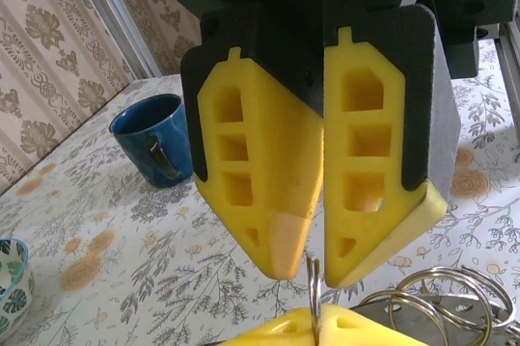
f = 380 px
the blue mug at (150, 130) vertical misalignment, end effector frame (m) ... down: 0.049
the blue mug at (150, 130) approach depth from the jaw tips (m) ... 0.324
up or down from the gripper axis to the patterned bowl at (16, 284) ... down
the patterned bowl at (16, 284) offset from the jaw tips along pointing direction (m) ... 0.185
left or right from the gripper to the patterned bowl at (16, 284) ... left
